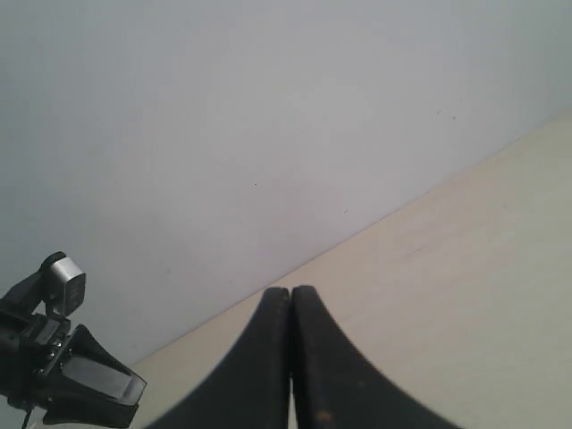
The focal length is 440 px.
<question>What's the range from the camera to the spot at pixel column 232, row 160, in inches? Round it.</question>
<answer>26 inches</answer>
<question>The spot at pixel column 508, row 265 and the spot at pixel column 530, row 311: which of them is farther from the lens?</question>
<answer>The spot at pixel column 508, row 265</answer>
<question>Please determine how far apart the spot at pixel column 508, row 265 and the spot at pixel column 232, row 160 are. Measure in inches. Round it.</question>
<answer>16 inches</answer>
<question>For this image, determine the depth of the spot at pixel column 47, row 321. Measure in inches. Round it.</question>
<answer>15 inches</answer>
<question>i need the depth for the spot at pixel column 168, row 169
Measure in inches. Round it.</question>
<answer>27 inches</answer>
<question>Depth of the spot at pixel column 118, row 31 from the viewer, in inches? Round it.</question>
<answer>24 inches</answer>
